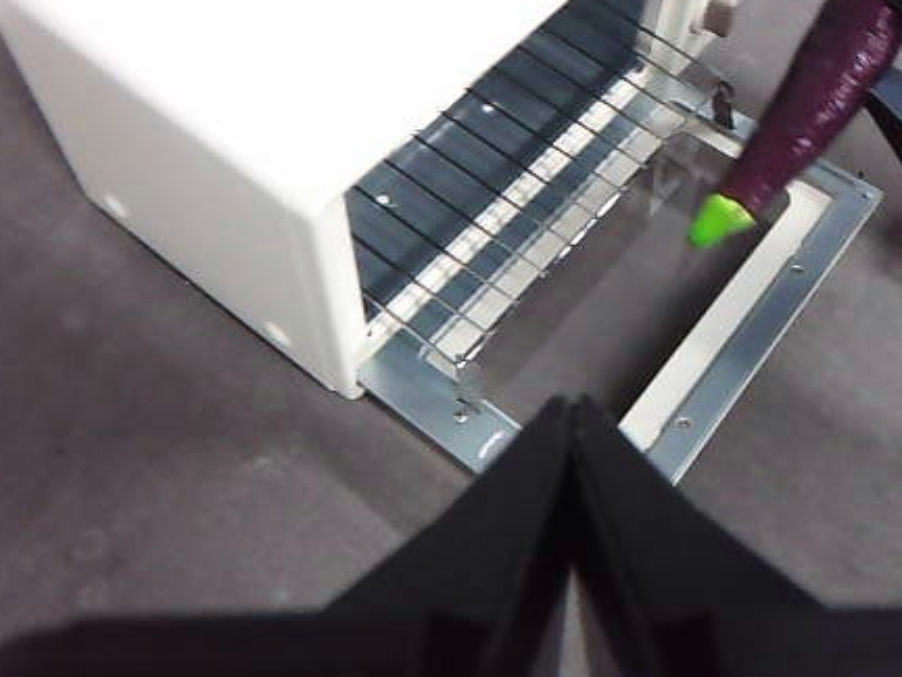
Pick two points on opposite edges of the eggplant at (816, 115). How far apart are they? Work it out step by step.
Physical span ≈ 3.6 cm
Endpoints: (778, 92), (840, 130)
Span in pixels = sqrt((840 - 778)^2 + (130 - 92)^2) = 73 px
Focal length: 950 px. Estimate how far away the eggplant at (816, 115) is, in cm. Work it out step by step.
Depth = focal length * physical span / span in pixels = 950 * 3.6 / 73 = 46.8 cm
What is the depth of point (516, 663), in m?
0.085
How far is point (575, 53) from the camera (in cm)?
63.1
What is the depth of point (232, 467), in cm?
49.4
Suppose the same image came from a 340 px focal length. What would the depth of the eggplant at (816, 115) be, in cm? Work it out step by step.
Depth = focal length * physical span / span in pixels = 340 * 3.6 / 73 = 16.8 cm
